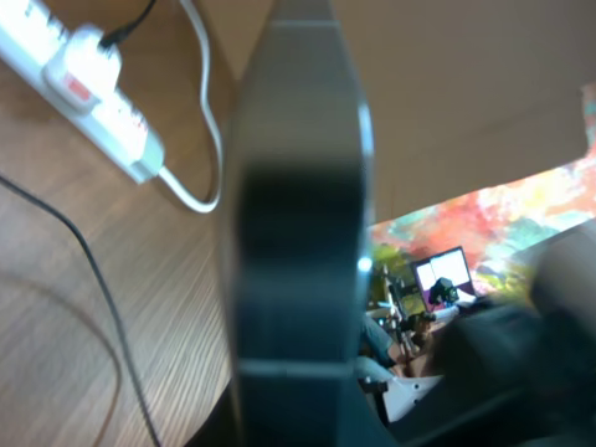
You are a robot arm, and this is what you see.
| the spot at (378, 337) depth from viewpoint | 172.1 cm. |
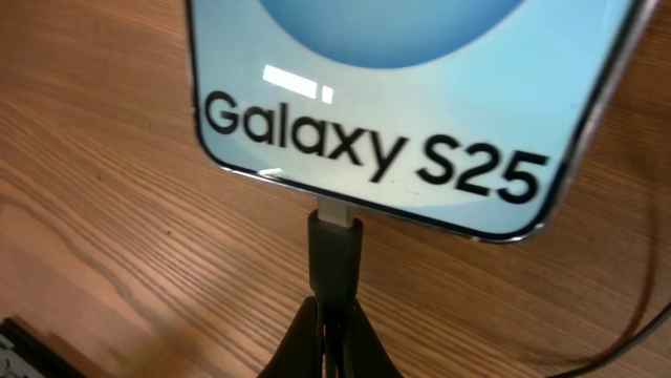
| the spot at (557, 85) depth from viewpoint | 4.3 cm. |
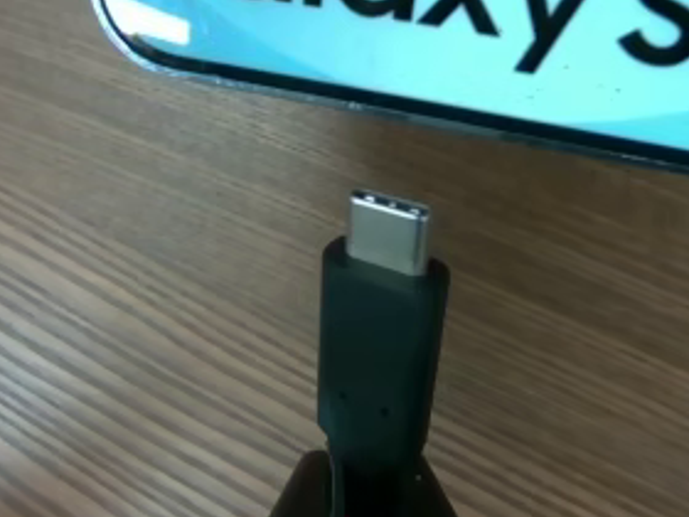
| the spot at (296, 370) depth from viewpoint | 27.8 cm. |
